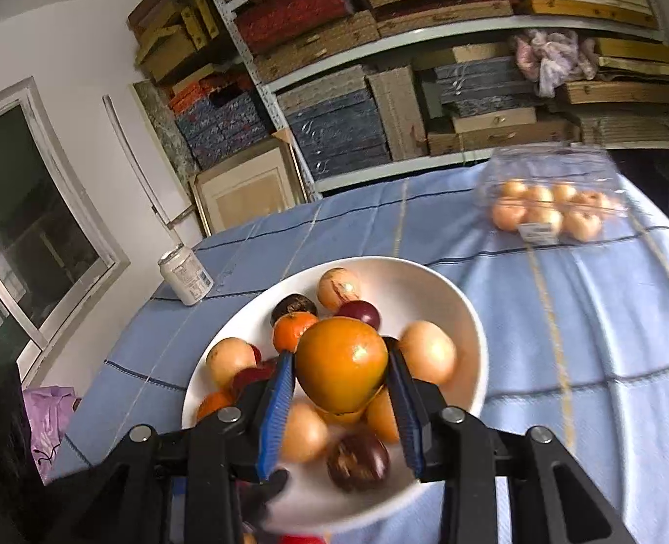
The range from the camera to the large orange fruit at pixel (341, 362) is 11 centimetres.
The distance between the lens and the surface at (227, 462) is 6 centimetres.
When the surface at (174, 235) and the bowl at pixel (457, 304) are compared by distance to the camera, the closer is the bowl at pixel (457, 304).
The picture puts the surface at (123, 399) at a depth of 32 centimetres.
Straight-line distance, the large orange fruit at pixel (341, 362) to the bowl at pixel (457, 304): 14 centimetres.
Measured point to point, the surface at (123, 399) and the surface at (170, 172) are 141 centimetres apart.
